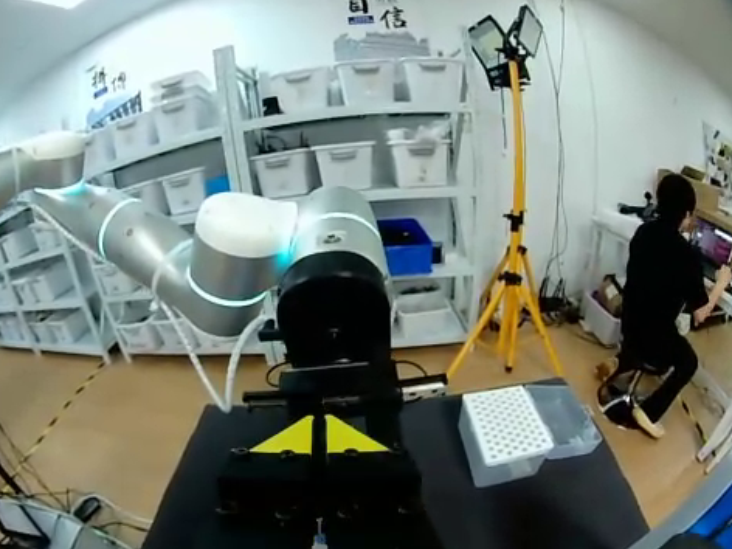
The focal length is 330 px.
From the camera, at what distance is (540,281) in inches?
89.07

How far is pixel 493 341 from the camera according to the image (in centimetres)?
195.0

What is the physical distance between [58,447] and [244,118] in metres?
2.137

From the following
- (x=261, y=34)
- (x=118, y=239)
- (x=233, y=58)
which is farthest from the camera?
(x=261, y=34)

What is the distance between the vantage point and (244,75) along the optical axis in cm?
150.8

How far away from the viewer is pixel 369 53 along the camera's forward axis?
5.572ft

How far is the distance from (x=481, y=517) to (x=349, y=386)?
1.004ft

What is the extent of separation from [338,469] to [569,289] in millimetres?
2777

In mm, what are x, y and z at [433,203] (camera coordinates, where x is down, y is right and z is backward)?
(-458, 443, -2067)

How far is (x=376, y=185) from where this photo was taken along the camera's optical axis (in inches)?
65.06

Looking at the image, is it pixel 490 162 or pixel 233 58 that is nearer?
pixel 233 58

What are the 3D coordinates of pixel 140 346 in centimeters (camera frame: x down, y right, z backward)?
(46.9, -151.0, -178.6)

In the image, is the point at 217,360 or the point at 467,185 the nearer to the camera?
the point at 467,185

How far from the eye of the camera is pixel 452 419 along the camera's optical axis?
47.5 cm

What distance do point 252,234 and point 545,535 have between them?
0.492m

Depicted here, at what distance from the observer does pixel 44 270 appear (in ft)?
5.561

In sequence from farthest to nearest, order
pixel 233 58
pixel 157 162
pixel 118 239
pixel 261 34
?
pixel 157 162 → pixel 261 34 → pixel 233 58 → pixel 118 239

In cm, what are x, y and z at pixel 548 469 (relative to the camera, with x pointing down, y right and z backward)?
(26.6, 27.4, -35.5)

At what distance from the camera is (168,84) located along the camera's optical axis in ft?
4.272

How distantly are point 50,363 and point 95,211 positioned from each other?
2.855 meters

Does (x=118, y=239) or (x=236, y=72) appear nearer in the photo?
(x=118, y=239)

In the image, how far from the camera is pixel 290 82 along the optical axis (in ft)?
4.521

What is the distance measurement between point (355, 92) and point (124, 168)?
1734mm
